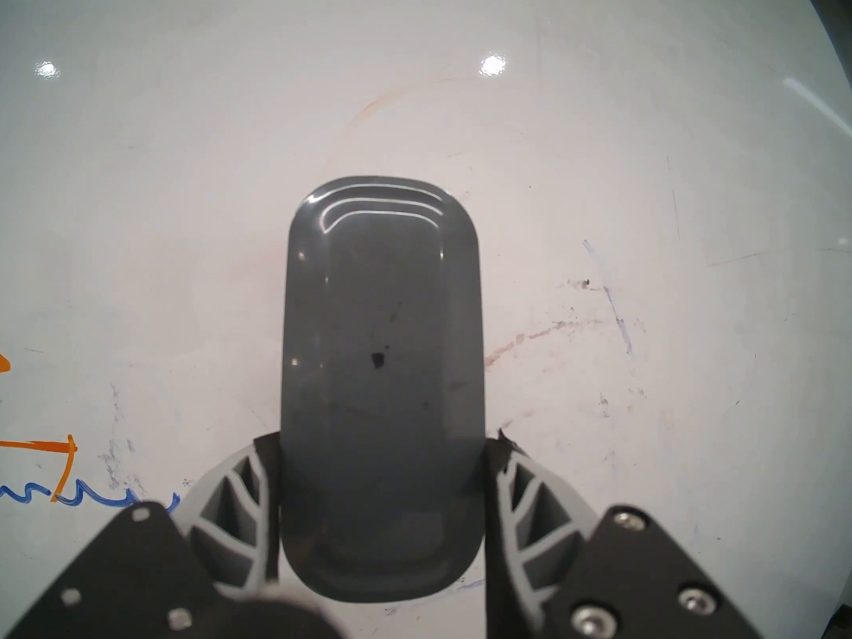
Does the eraser at <379, 373> measure less than 0.099 m from side to side? Answer in JSON.
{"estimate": true}

real length of the eraser at <379, 373> in meters? No need to be exact. Answer in JSON.
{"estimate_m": 0.13}

